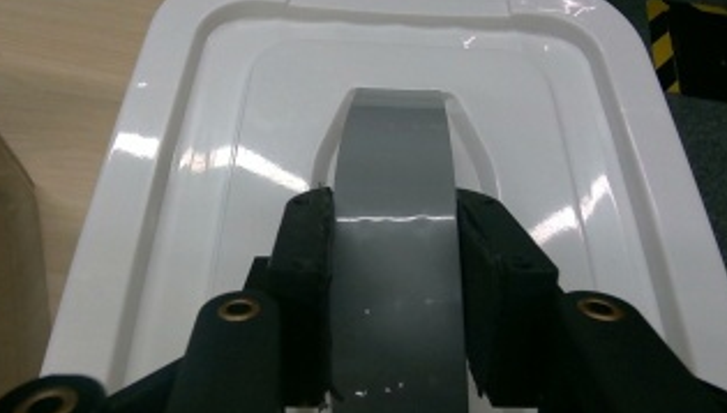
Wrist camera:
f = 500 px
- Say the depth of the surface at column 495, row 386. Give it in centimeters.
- 8 cm or so.
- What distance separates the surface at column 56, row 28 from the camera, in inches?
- Estimated at 13 in.
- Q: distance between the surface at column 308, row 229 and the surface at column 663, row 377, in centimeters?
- It's about 5 cm.
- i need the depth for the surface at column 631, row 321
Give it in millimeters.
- I'd say 68 mm.
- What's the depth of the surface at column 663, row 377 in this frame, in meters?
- About 0.06 m.
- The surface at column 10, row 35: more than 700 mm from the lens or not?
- No.
